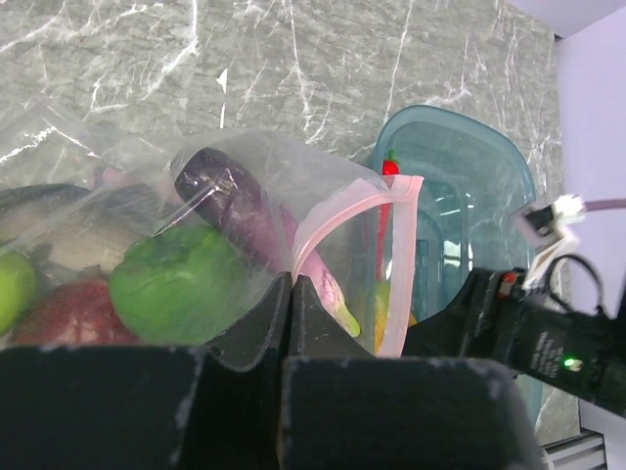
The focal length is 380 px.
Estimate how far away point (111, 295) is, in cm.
25.2
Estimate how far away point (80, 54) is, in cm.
31.7
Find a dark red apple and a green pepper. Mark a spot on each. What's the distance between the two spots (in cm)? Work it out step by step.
Dark red apple: pixel (73, 313), depth ≈ 24.9 cm
Green pepper: pixel (180, 284), depth ≈ 25.2 cm
Difference across the image ≈ 7.2 cm
Depth difference = 25.2 − 24.9 = 0.3 cm
Straight-line distance = √(difference across the image² + depth difference²) = √(7.2² + 0.3²) = 7.2 cm
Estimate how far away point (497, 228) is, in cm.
55.5
